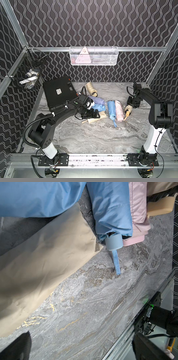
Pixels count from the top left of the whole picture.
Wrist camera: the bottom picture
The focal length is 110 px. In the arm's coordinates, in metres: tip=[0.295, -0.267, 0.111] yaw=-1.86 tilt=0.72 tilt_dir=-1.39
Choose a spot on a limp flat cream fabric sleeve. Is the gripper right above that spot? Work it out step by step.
Limp flat cream fabric sleeve: pixel (28, 279)
Where the gripper would land: (42, 302)
Offset right in the picture ≈ -0.026 m
Offset up in the picture ≈ 0.045 m
Picture right, in the arm's axes = (cos(yaw), sin(yaw)) = (cos(-1.86), sin(-1.86)) = (-0.285, -0.958)
Picture up, in the arm's axes = (-sin(yaw), cos(yaw)) = (0.958, -0.285)
Move = offset right · picture right + offset up · picture up = -0.026 · (-0.285, -0.958) + 0.045 · (0.958, -0.285) = (0.051, 0.012) m
New position = tip + move = (0.295, -0.267) + (0.051, 0.012) = (0.346, -0.255) m
Length of the move = √(0.051² + 0.012²) = 0.052 m
Lined up (within 0.02 m)? 0.052 ≥ 0.02, so no
